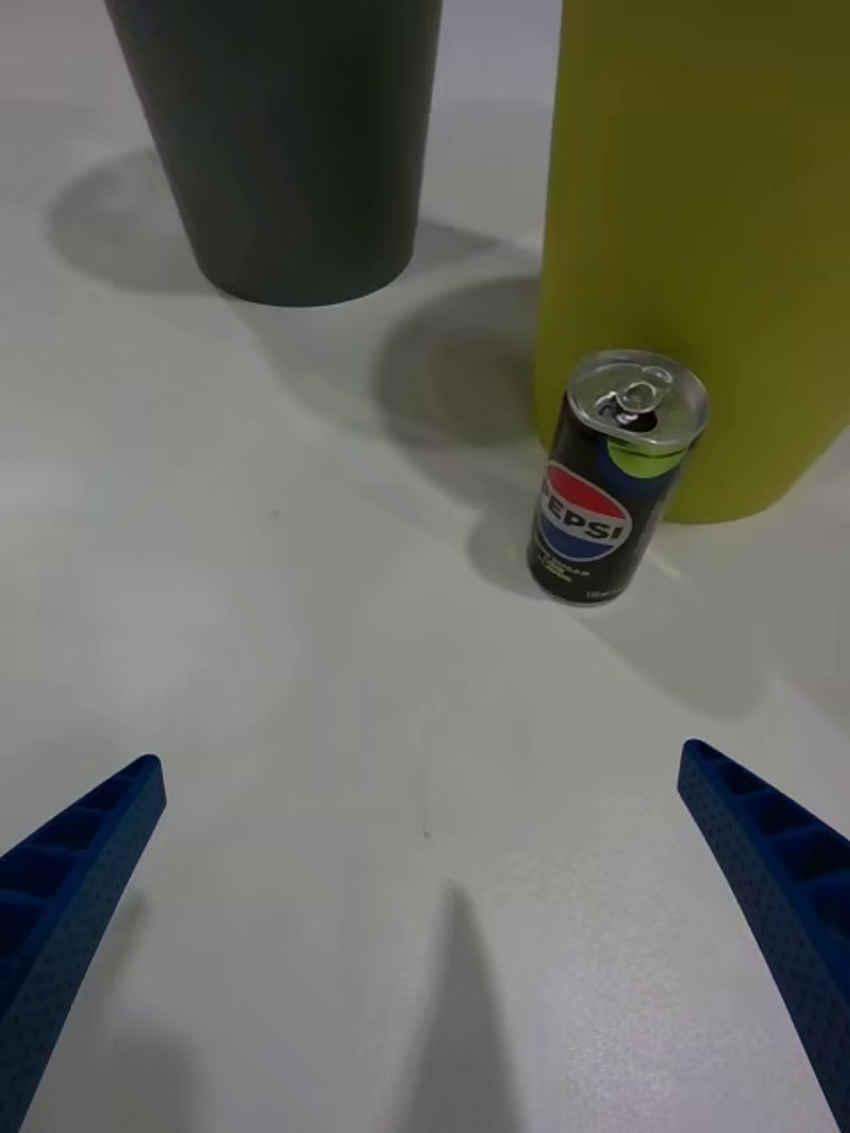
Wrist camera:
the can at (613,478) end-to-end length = 112 mm.
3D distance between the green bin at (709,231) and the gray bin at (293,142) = 238 mm.
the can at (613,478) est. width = 48 mm.
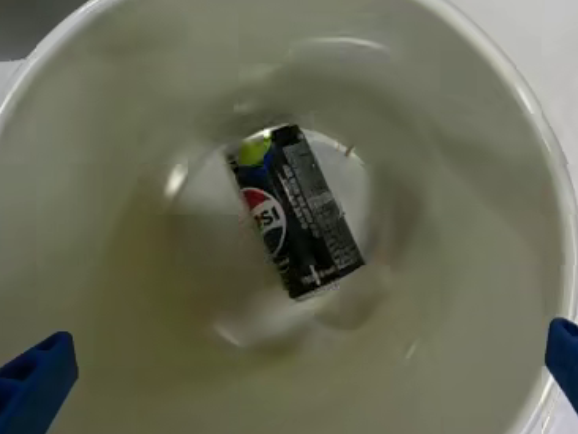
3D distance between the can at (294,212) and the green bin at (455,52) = 174 mm.
